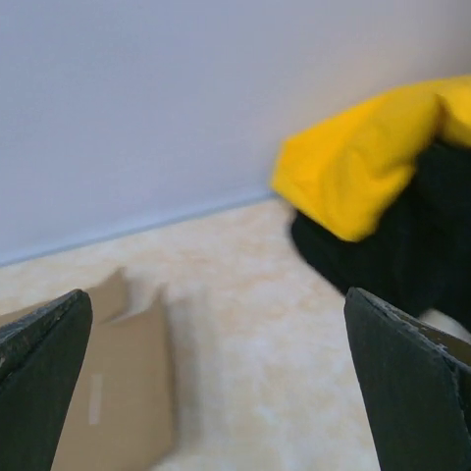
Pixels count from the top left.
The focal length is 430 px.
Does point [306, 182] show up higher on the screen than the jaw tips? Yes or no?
Yes.
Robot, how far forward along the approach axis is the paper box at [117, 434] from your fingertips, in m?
0.042m ahead.
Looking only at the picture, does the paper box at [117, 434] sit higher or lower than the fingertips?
In the picture, the paper box at [117, 434] appears lower than the fingertips.
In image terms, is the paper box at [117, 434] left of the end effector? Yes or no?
yes
